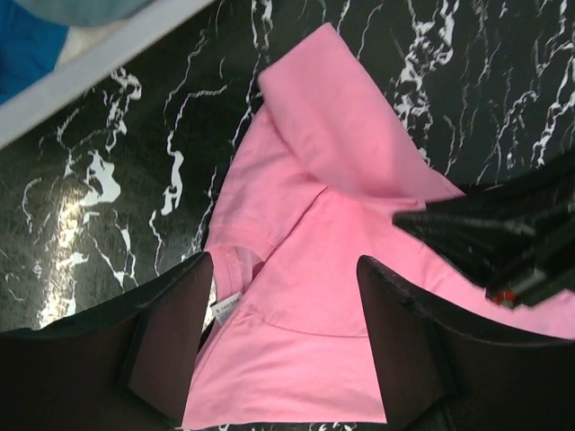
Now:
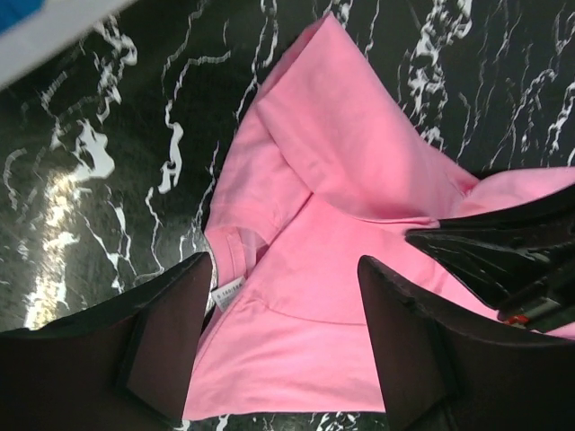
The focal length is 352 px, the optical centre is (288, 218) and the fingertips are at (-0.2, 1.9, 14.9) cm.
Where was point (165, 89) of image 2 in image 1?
[167, 121]
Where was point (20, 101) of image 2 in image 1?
[38, 137]
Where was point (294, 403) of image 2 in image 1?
[291, 414]
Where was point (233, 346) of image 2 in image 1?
[231, 358]
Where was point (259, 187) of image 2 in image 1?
[254, 208]
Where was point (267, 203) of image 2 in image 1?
[262, 223]
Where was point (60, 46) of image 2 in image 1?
[75, 95]
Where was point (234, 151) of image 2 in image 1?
[231, 175]
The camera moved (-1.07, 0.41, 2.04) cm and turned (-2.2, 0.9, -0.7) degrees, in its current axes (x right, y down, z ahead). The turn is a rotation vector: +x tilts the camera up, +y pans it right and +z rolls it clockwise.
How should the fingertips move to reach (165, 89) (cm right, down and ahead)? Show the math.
Same point in image 1: (167, 121)
Lens distortion: small
Corrected for the turn = (167, 121) rotated by (2.2, -0.9, 0.7) degrees = (161, 104)
Disparity in y = 104 − 89 = 15 px
Pixels from centre = 104 − 218 = -114 px
Depth = (focal length × move down − pixels from centre × move ahead) / disparity = (352 × 0.41 − (-114) × 2.04) / 15 = (144.32 − (-232.56)) / 15 = 376.88 / 15 = 25.1 cm
Right of the camera ≈ -8.9 cm
Down from the camera ≈ -9.3 cm
From the fingertips = (right, down, depth) − fingertips = (-8.9, -9.3, 25.1) − (-0.2, 1.9, 14.9) = (-8.7, -11.2, 10.2) cm
If I closed now, would that point be between the fingertips? no
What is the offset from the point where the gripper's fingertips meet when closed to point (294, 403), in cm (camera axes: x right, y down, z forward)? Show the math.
Same point in image 1: (291, 414)
Lens distortion: small
Corrected for the turn = (291, 414) rotated by (2.2, -0.9, 0.7) degrees = (283, 397)
Disparity in x = 283 − 294 = -11 px
Pixels from centre = 283 − 288 = -5 px
Depth = (focal length × move right − pixels from centre × move ahead) / disparity = (352 × (-1.07) − (-5) × 2.04) / (-11) = (-376.64 − (-10.2)) / (-11) = -366.44 / (-11) = 33.3 cm
Right of the camera ≈ 0.5 cm
Down from the camera ≈ 17.6 cm
From the fingertips = (right, down, depth) − fingertips = (0.5, 17.6, 33.3) − (-0.2, 1.9, 14.9) = (0.7, 15.7, 18.4) cm
If I closed now, would that point be between the fingertips? no
